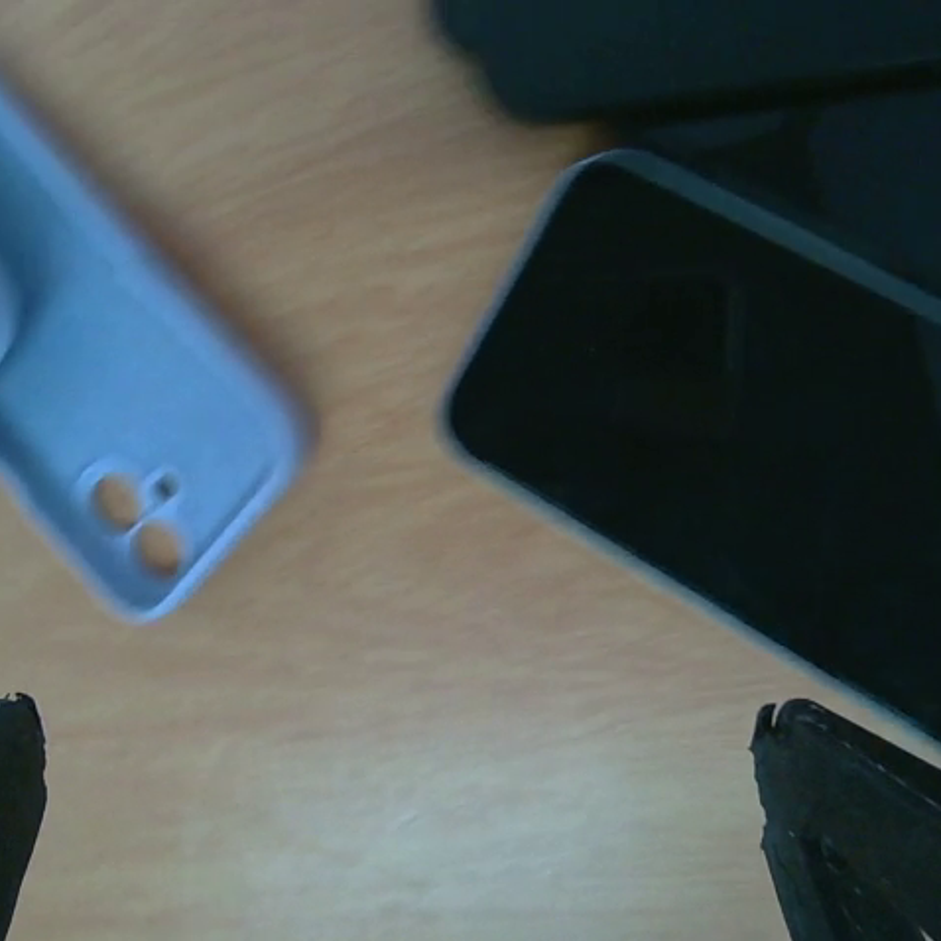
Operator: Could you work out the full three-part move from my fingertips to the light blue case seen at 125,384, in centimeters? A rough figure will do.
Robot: Estimate: 7 centimeters to the left, 0 centimeters up and 12 centimeters forward.
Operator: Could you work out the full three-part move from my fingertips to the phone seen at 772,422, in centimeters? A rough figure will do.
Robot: Estimate: 7 centimeters to the right, 1 centimeter up and 7 centimeters forward.
